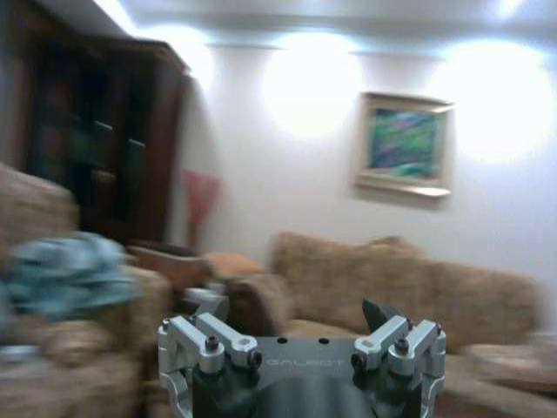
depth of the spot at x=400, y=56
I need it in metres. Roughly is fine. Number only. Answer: 2.6
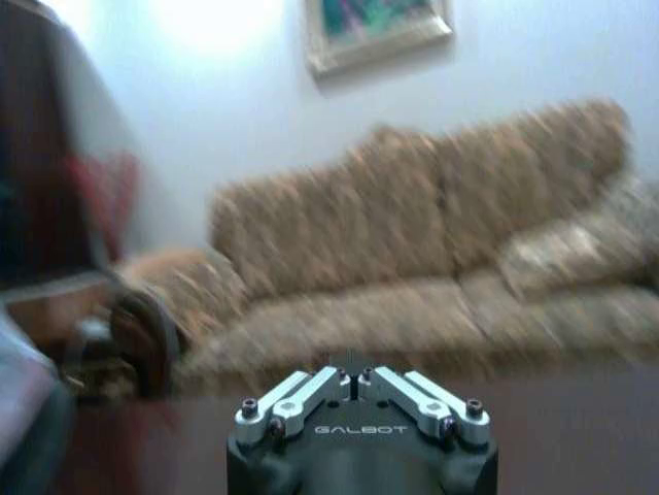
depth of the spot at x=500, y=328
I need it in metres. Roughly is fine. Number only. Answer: 1.0
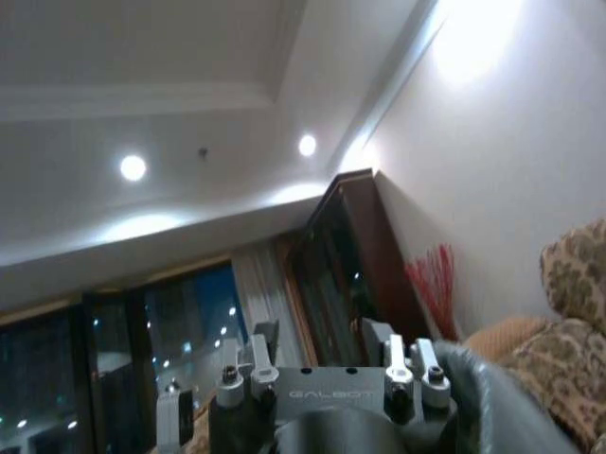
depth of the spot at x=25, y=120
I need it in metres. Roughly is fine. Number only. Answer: 1.8
